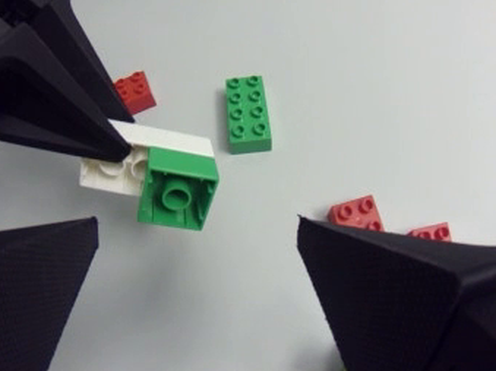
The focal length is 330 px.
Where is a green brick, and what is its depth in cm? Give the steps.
Location: (246, 100)
Opposite edges: (228, 116), (267, 112)
Size in the image = sqrt((267 - 228)^2 + (116 - 112)^2) = 39 px
Physical size: about 3.0 cm
Distance = focal length * physical size / size in the image = 330 * 3.0 / 39 = 25.4 cm
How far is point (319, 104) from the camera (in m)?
0.272
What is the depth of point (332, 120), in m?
0.262
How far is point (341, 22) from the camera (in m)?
0.319
